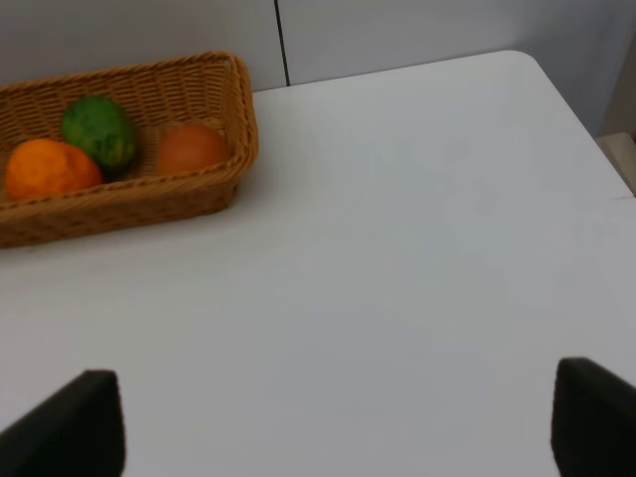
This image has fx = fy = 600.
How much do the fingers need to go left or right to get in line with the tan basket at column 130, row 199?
Should be 6.0 inches to the left.

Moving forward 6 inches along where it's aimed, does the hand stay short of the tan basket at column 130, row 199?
yes

